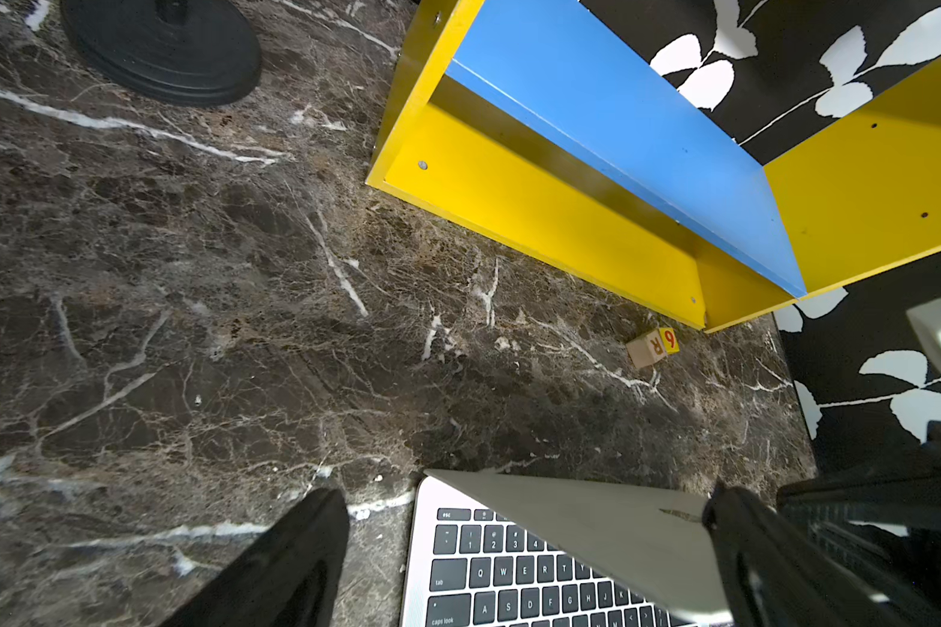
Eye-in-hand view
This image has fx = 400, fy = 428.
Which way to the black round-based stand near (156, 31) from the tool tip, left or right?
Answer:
Left, that's it.
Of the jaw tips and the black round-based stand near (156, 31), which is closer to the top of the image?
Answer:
The black round-based stand near (156, 31) is closer to the top edge than the jaw tips.
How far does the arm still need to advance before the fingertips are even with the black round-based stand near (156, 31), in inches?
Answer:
10.0 in.
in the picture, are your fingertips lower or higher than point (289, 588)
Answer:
The fingertips are higher in the picture.
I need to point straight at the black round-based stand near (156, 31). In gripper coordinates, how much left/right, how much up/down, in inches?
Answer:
You'd move 10.0 in left and 4.1 in up.
